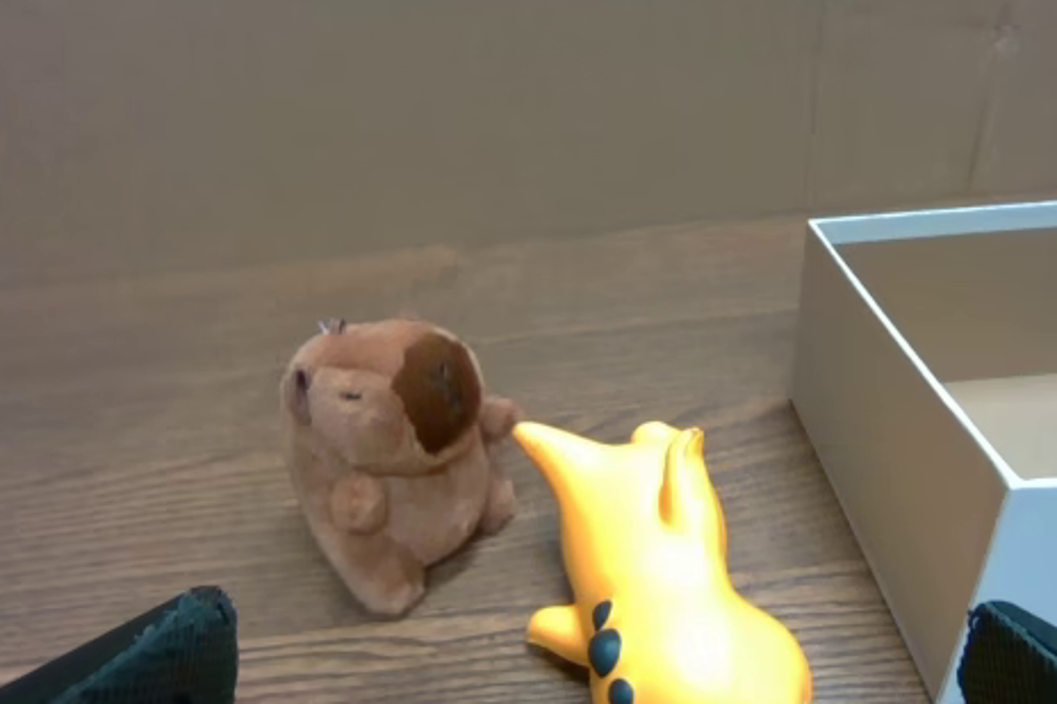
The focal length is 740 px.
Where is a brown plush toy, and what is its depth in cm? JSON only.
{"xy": [399, 422], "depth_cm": 25.8}
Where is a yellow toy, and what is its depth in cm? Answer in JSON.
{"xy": [698, 661], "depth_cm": 20.0}
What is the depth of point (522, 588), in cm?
30.6
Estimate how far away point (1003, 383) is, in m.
0.402
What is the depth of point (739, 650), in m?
0.205
